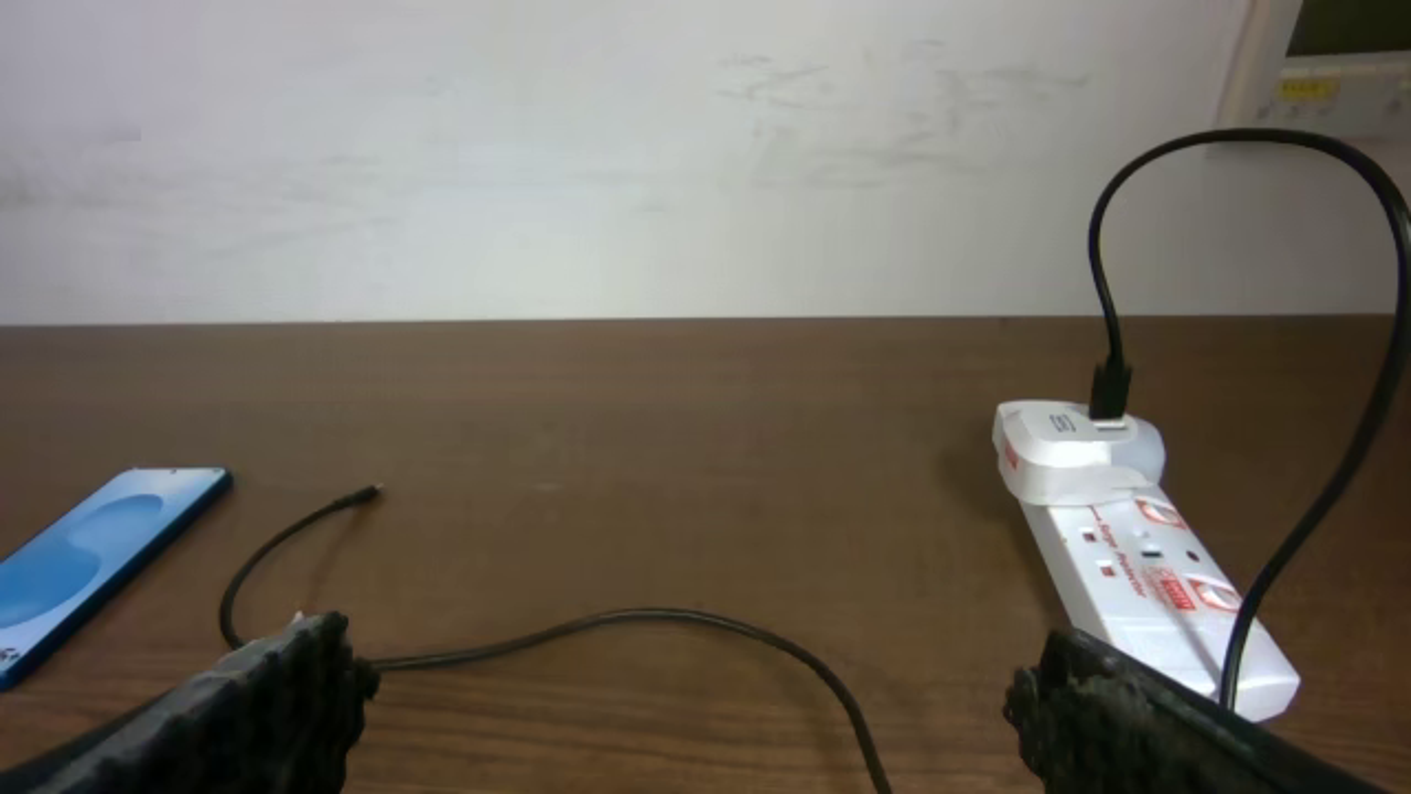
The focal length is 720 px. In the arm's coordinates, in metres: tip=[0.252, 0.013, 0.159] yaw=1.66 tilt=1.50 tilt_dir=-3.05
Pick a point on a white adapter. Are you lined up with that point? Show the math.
White adapter: pixel (1149, 596)
Going straight down, the gripper lands: below the image
Offset right in the image ≈ 0.175 m
Offset up in the image ≈ 0.150 m
Image right, in the arm's axes = (cos(yaw), sin(yaw)) = (cos(1.66), sin(1.66)) = (-0.089, 0.996)
Image up, in the arm's axes = (-sin(yaw), cos(yaw)) = (-0.996, -0.089)
Move = offset right × image right + offset up × image up = 0.175 × (-0.089, 0.996) + 0.150 × (-0.996, -0.089) = (-0.165, 0.161) m
New position = tip + move = (0.252, 0.013) + (-0.165, 0.161) = (0.087, 0.174) m
Length of the move = √((-0.165)² + 0.161²) = 0.231 m
Lined up (within 0.02 m)? 0.231 ≥ 0.02, so no
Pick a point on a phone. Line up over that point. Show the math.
Phone: pixel (76, 563)
Going straight down, the gripper lands: below the image
Offset right in the image ≈ -0.336 m
Offset up in the image ≈ 0.212 m
Image right, in the arm's axes = (cos(yaw), sin(yaw)) = (cos(1.66), sin(1.66)) = (-0.089, 0.996)
Image up, in the arm's axes = (-sin(yaw), cos(yaw)) = (-0.996, -0.089)
Move = offset right × image right + offset up × image up = -0.336 × (-0.089, 0.996) + 0.212 × (-0.996, -0.089) = (-0.181, -0.354) m
New position = tip + move = (0.252, 0.013) + (-0.181, -0.354) = (0.071, -0.341) m
Length of the move = √((-0.181)² + (-0.354)²) = 0.398 m
Lined up before the move (within 0.02 m)? 0.398 ≥ 0.02, so no
